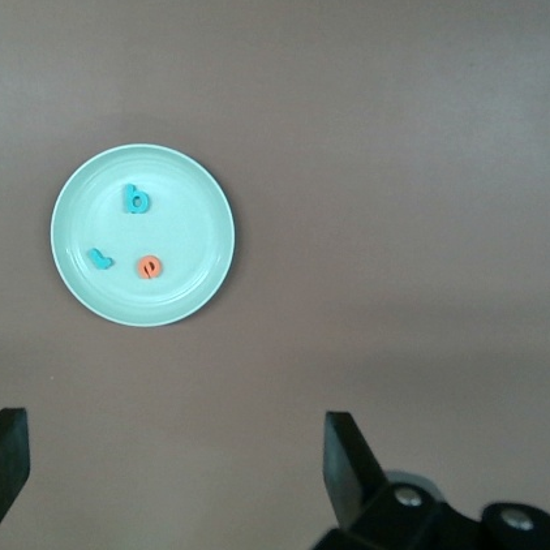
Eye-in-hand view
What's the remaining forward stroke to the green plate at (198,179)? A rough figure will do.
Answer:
39 centimeters more.
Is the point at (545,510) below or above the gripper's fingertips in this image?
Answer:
The point at (545,510) appears below the gripper's fingertips in the image.
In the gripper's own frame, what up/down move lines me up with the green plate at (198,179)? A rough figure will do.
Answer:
Go 8 centimeters up.
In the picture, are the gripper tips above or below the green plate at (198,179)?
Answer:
The gripper tips appear below the green plate at (198,179) in the picture.
